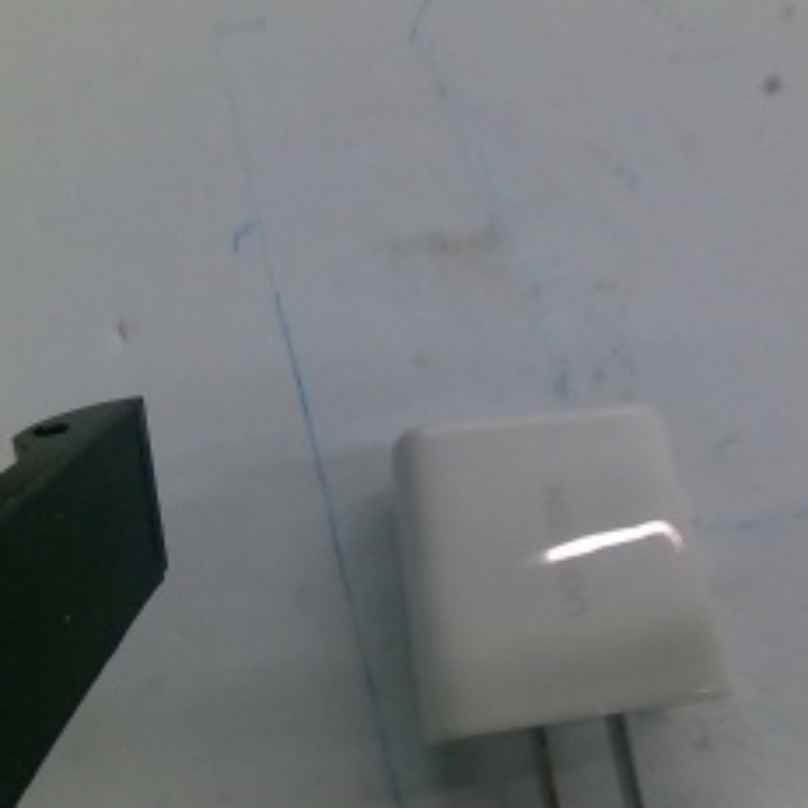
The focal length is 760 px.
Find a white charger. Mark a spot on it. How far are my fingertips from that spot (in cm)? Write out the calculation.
Where the fingertips would meet: pixel (512, 470), depth ≈ 11.4 cm
White charger: pixel (564, 634), depth ≈ 11.0 cm
Ahead = object depth − fingertip depth = 11.0 − 11.4 = -0.4 cm
Right of the fingertips ≈ 0.7 cm
Down from the fingertips ≈ 2.4 cm
Straight-line distance = √(ahead² + right² + down²) = √((-0.4)² + 0.7² + 2.4²) = 2.5 cm
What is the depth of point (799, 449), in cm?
16.0
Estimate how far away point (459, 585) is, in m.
0.11
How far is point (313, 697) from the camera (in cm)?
13.1
